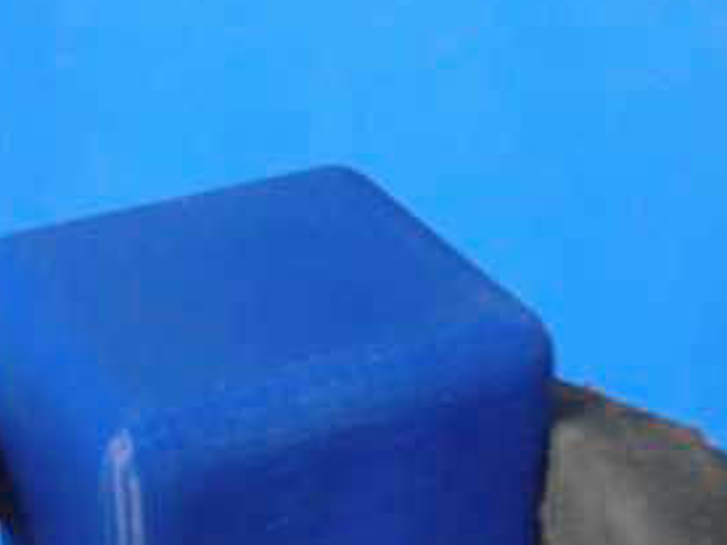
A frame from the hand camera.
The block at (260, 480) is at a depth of 12.7 cm.
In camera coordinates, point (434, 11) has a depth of 40.3 cm.
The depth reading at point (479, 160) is 39.2 cm.
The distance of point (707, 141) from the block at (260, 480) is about 29.6 cm.
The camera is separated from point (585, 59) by 40.7 cm.
